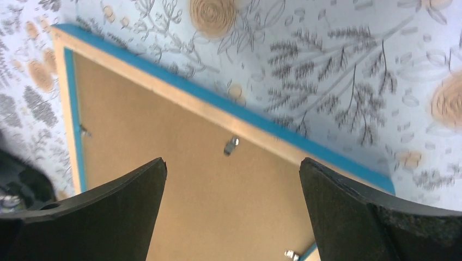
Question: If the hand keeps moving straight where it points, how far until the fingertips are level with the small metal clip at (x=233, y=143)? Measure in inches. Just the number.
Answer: 2.1

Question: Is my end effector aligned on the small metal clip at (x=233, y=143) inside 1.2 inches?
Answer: No

